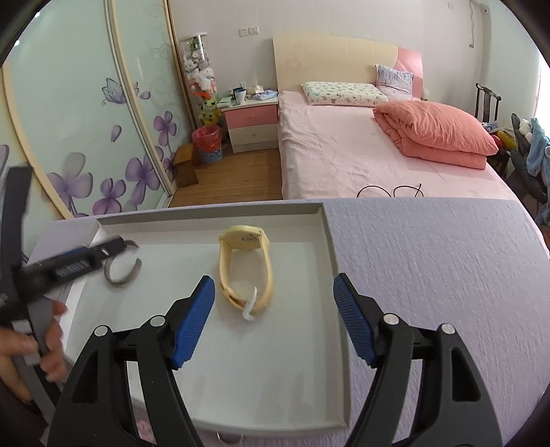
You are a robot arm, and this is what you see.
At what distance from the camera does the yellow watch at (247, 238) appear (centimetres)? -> 20.0cm
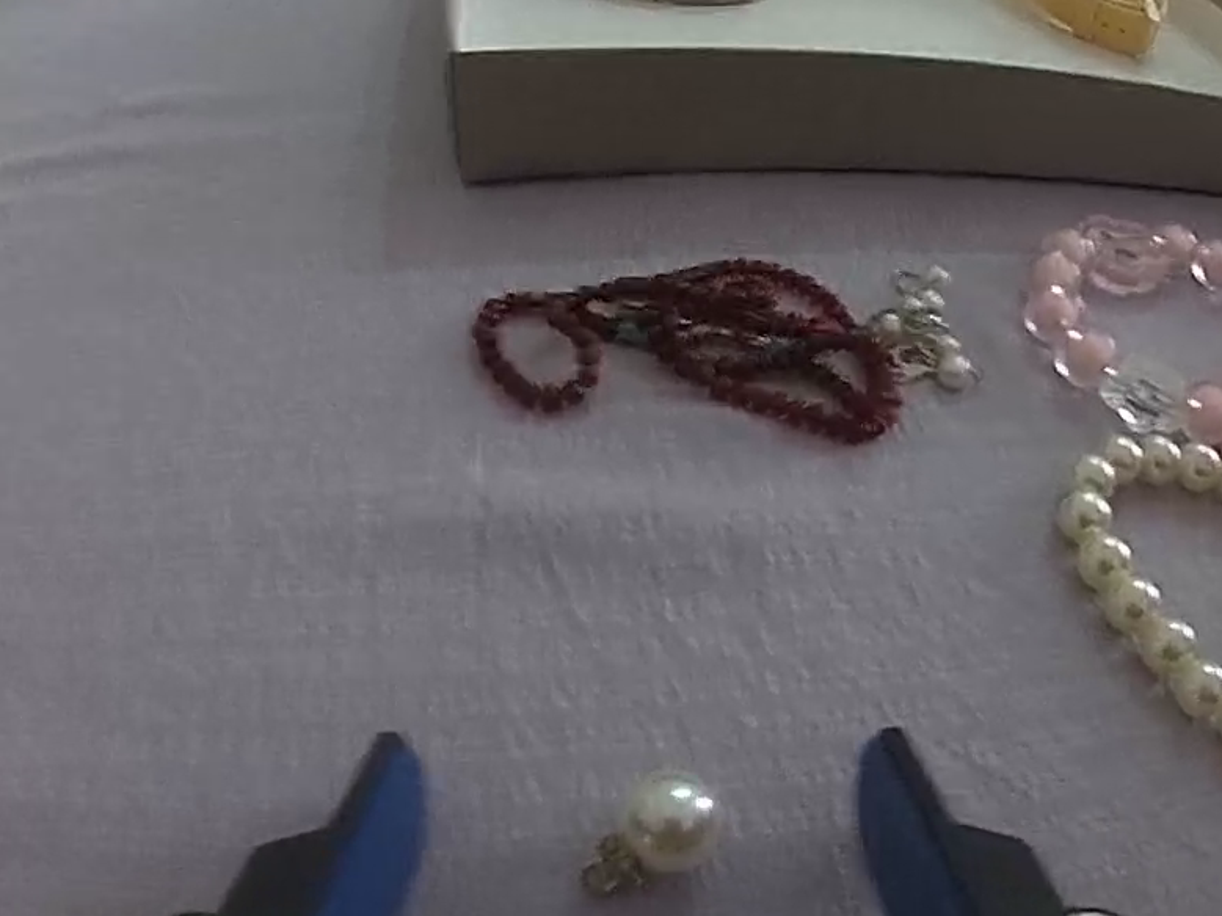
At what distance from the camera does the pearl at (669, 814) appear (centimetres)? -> 11.8cm
